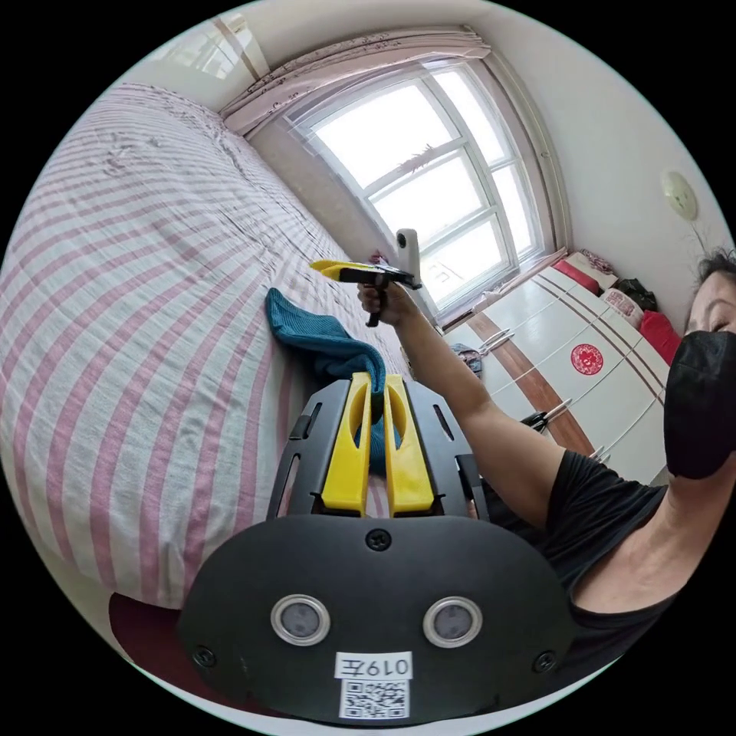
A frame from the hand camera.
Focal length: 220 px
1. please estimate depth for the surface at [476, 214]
7.2ft.
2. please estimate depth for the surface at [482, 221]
7.3ft.
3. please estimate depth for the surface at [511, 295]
7.8ft.
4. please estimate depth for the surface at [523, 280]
7.7ft.
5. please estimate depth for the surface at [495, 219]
7.3ft.
